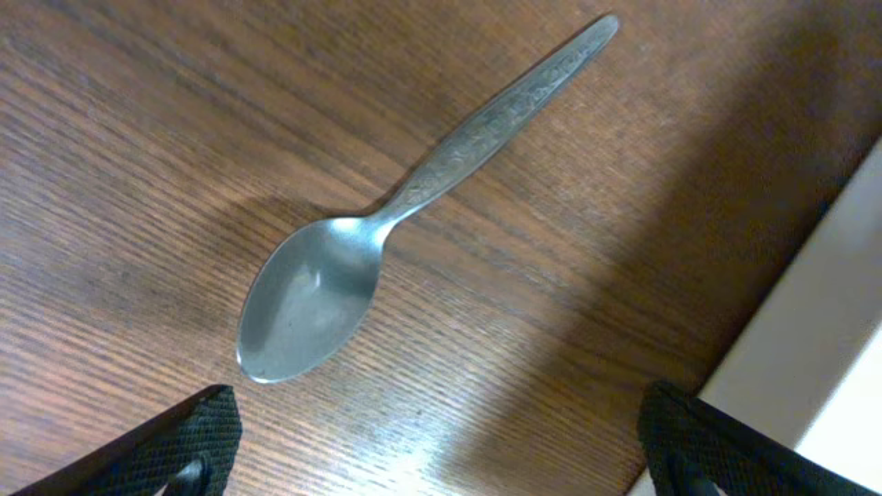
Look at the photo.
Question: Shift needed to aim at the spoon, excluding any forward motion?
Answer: 34 mm to the left, 9 mm up

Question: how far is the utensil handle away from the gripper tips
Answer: 69 mm

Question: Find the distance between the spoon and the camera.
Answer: 114 mm

